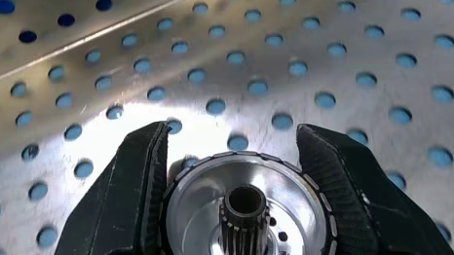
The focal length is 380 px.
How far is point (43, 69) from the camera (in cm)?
15.0
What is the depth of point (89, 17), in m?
0.149
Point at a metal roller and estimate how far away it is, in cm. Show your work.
Position in the image: (245, 231)
Edge pixels: (162, 242), (335, 242)
Size in pixels = 335 - 162 = 173 px
Actual size ≈ 3.3 cm
Distance from the camera = focal length × actual size / size in pixels = 380 × 3.3 / 173 = 7.2 cm
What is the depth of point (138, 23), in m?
0.157
